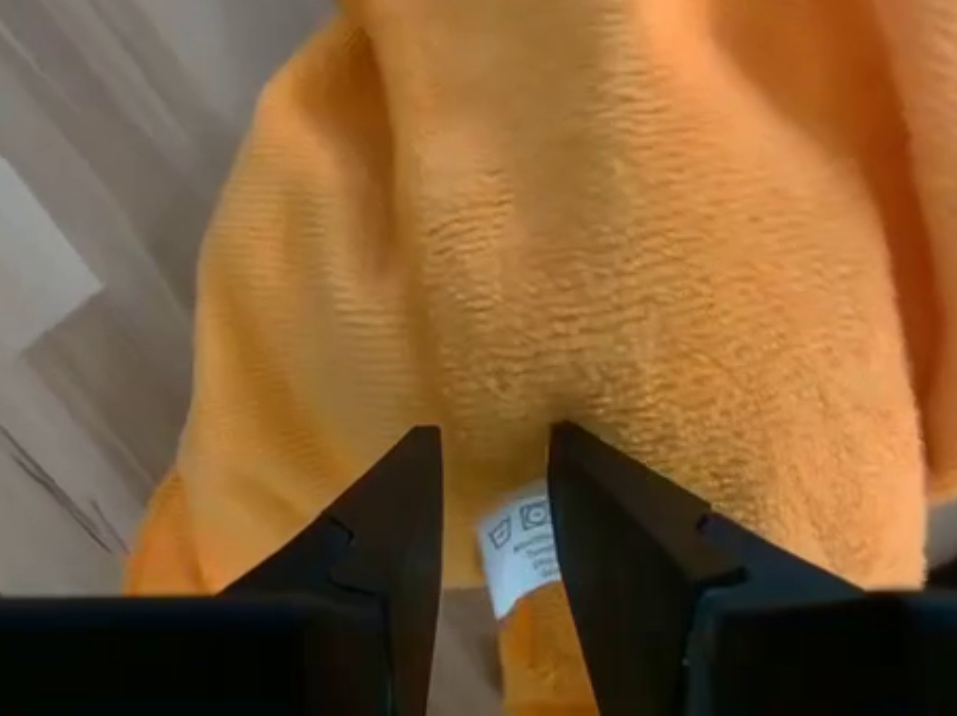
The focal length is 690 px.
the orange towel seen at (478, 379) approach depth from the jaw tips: 7 mm
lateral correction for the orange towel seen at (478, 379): left 4 mm
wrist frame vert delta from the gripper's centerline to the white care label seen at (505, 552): down 19 mm
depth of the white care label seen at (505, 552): 115 mm
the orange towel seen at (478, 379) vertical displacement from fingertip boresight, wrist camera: up 10 mm
